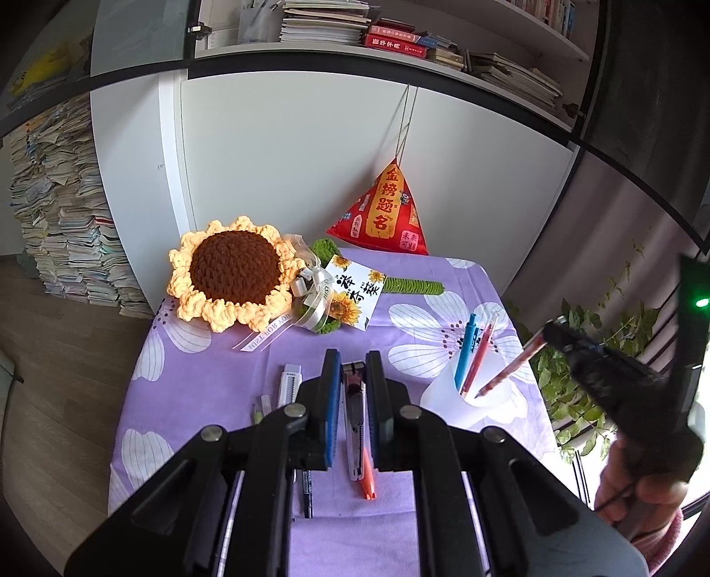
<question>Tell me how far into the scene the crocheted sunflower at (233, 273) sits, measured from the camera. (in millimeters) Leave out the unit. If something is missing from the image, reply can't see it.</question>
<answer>318</answer>
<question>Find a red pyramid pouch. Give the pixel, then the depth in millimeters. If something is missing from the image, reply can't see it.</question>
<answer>(386, 213), 530 mm</answer>
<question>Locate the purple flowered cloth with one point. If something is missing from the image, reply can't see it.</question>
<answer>(213, 377)</answer>
